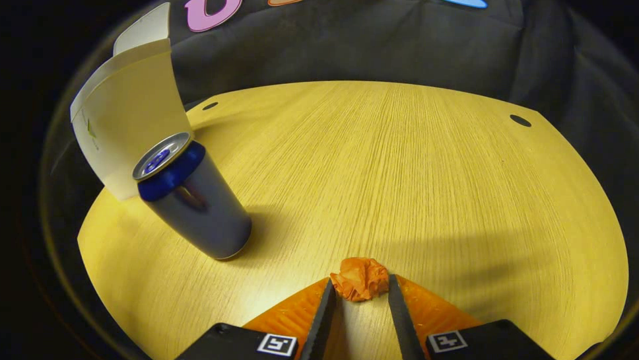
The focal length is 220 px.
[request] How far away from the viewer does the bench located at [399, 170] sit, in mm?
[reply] approximately 234 mm
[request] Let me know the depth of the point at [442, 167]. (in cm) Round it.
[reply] approximately 23 cm
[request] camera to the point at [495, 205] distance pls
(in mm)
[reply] approximately 174 mm
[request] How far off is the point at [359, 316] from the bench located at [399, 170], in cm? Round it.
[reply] approximately 18 cm
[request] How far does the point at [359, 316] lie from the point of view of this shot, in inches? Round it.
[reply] approximately 5 in
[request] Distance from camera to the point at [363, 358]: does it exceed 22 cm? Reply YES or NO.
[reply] NO
